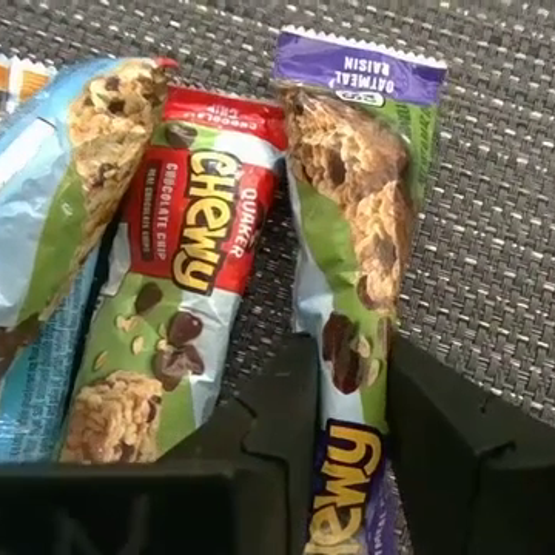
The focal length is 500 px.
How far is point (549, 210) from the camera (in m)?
0.126
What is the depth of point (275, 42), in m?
0.133
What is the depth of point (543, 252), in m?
0.125
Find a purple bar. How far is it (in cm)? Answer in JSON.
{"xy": [335, 63], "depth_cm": 11.5}
